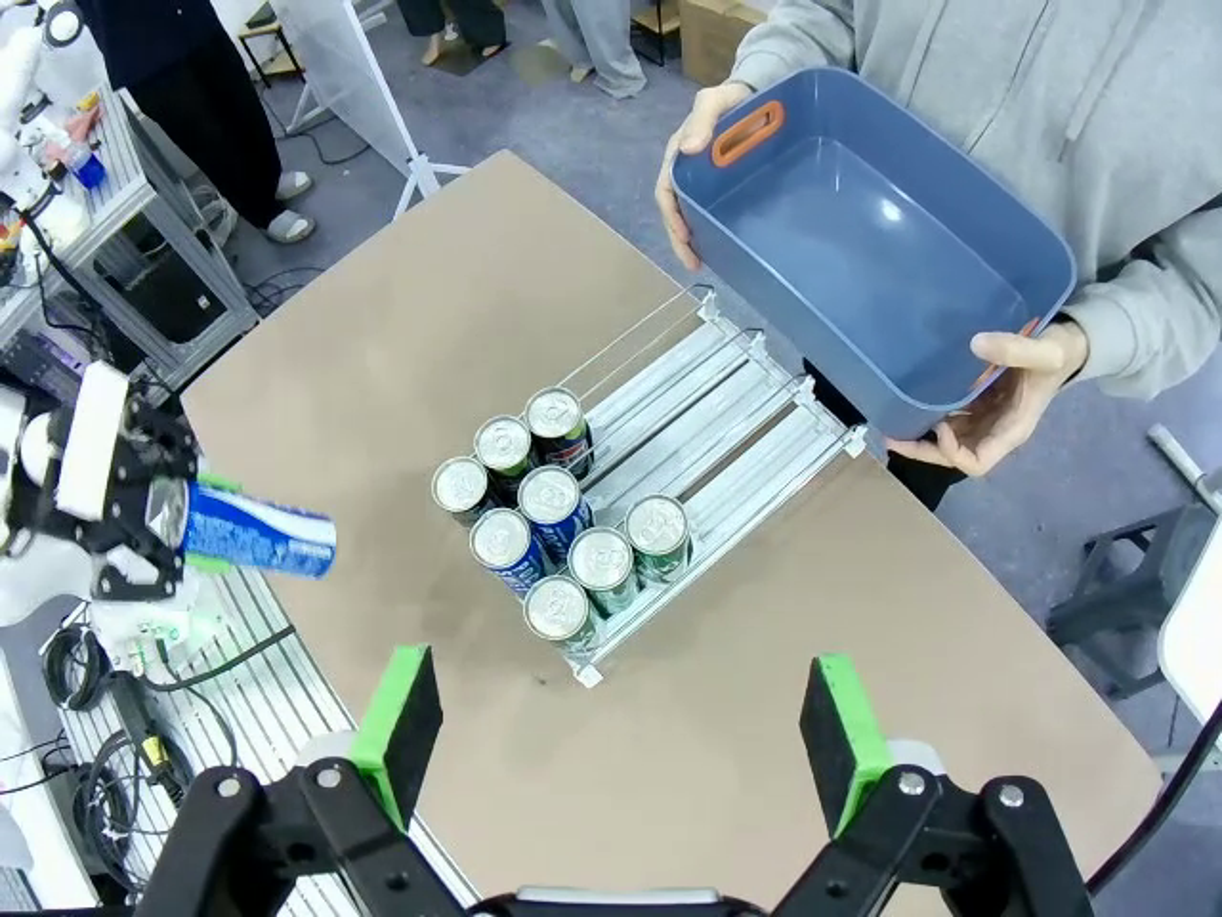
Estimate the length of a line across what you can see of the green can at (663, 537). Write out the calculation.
True span ≈ 4.6 cm
Edges: (632, 544), (688, 533)
Apparent span = √((688 - 632)² + (544 - 533)²) = 57 px
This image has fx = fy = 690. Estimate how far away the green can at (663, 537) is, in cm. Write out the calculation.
Depth = focal length × true span / apparent span = 690 × 4.6 / 57 = 55.7 cm
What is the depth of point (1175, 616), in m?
0.59
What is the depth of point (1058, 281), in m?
0.45
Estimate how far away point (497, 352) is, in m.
0.80
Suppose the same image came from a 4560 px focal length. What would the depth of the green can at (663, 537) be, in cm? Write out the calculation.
Depth = focal length × true span / apparent span = 4560 × 4.6 / 57 = 368.0 cm
